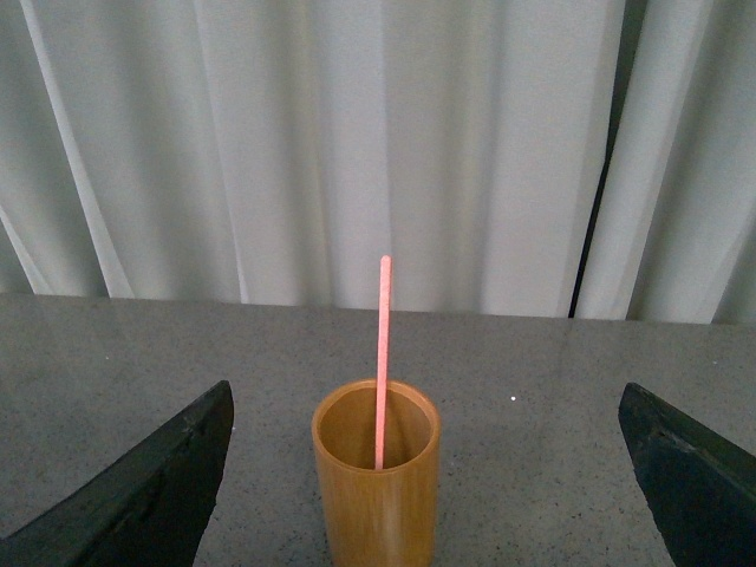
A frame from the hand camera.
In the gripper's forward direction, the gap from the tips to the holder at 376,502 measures 9.9 centimetres.
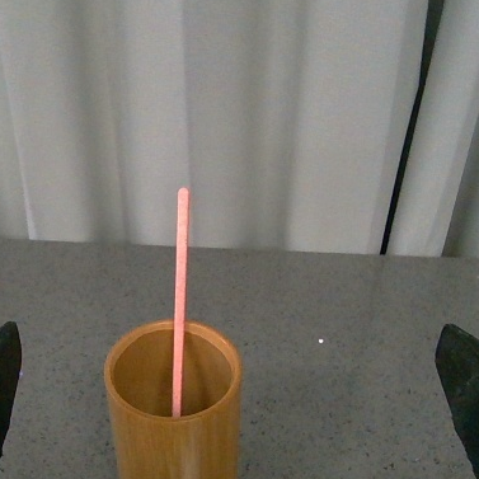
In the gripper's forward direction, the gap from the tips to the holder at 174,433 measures 10.0 centimetres.
